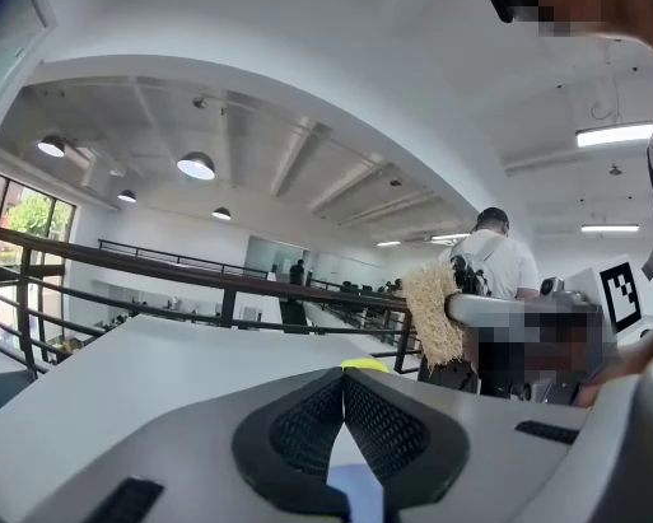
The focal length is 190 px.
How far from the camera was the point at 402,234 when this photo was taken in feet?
21.515

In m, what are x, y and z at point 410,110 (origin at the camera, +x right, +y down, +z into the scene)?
(0.779, -1.489, 1.517)

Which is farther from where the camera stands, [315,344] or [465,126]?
[465,126]

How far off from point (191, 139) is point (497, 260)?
19.368 ft

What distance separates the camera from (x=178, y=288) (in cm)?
527.7

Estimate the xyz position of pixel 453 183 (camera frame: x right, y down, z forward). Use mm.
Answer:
(1337, -854, 1747)

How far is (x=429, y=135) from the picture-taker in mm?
1619

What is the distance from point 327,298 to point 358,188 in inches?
182.02

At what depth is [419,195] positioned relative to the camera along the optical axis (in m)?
4.510

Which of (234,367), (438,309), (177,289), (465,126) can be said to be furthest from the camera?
(177,289)

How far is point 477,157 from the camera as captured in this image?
2093 millimetres

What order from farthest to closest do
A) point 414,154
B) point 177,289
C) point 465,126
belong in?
point 177,289 → point 465,126 → point 414,154

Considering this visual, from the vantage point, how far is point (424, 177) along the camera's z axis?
172.8 centimetres

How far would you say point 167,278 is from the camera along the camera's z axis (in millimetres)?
800

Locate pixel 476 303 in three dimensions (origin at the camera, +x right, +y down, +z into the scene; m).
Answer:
(0.110, 0.030, 0.116)

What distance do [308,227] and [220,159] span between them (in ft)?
12.108

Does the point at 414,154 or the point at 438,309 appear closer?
the point at 438,309

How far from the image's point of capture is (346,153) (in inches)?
156.66

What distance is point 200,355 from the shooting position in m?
0.517

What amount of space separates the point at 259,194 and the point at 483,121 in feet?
21.160

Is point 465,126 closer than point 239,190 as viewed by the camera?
Yes

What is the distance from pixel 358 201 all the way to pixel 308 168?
6.089 ft

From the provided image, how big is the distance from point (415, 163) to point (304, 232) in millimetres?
5837
